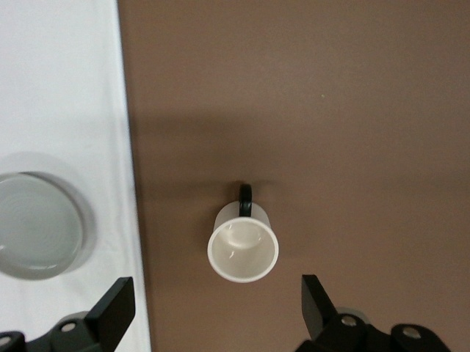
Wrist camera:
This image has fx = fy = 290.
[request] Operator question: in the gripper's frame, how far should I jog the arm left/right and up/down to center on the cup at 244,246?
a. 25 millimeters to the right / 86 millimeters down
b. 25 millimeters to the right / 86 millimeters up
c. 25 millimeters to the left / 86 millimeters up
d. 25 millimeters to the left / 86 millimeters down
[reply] a. 25 millimeters to the right / 86 millimeters down
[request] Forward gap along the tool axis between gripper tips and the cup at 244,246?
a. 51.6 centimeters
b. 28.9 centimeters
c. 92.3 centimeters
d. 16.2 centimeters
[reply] b. 28.9 centimeters
